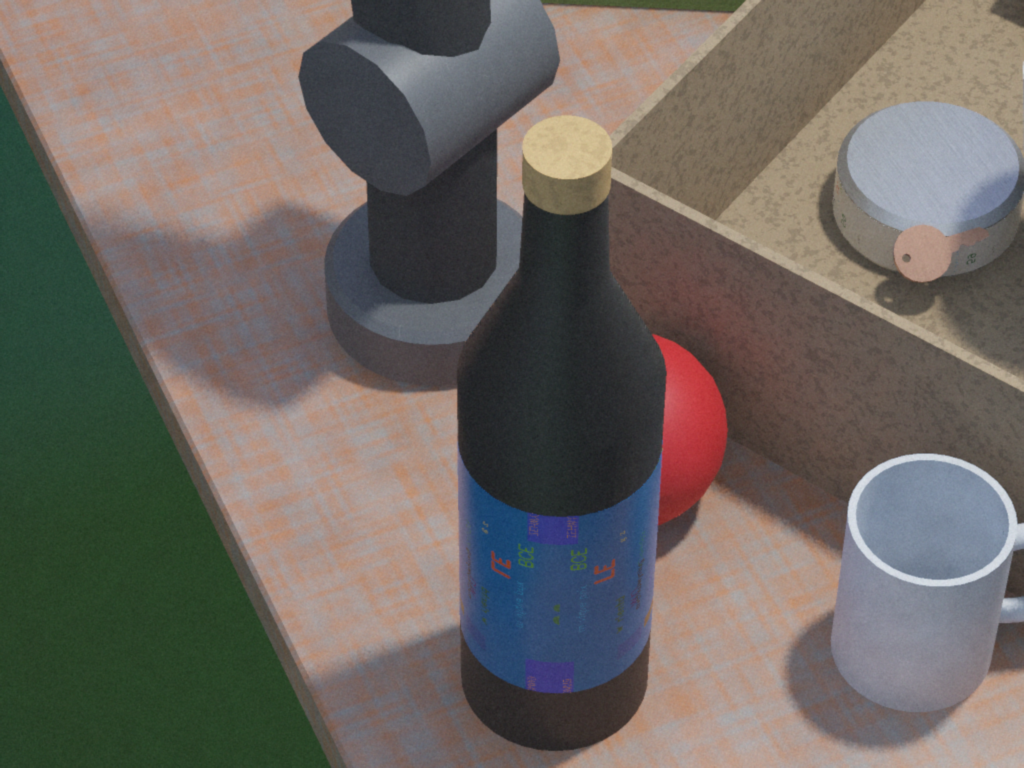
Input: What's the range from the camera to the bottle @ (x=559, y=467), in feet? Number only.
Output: 3.7
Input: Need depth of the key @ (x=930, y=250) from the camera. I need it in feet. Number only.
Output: 4.6
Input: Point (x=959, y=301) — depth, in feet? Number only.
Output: 4.7
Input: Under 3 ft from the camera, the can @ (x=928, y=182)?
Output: No.
